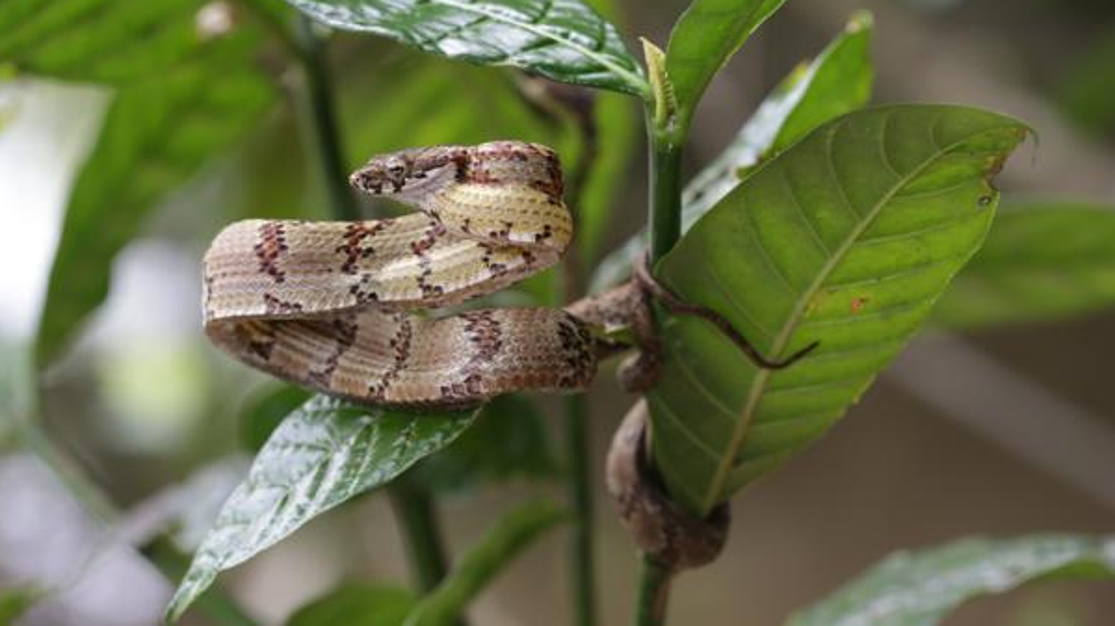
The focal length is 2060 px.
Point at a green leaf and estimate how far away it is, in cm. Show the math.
Location: (814, 285)
Endpoints: (662, 470), (963, 110)
Apparent size = sqrt((963 - 662)**2 + (470 - 110)**2) = 469 px
Real size ~ 8.2 cm
Depth = focal length * real size / apparent size = 2060 * 8.2 / 469 = 36.0 cm
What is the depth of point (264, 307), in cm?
37.2
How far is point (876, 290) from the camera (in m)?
0.36
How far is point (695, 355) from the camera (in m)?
0.37
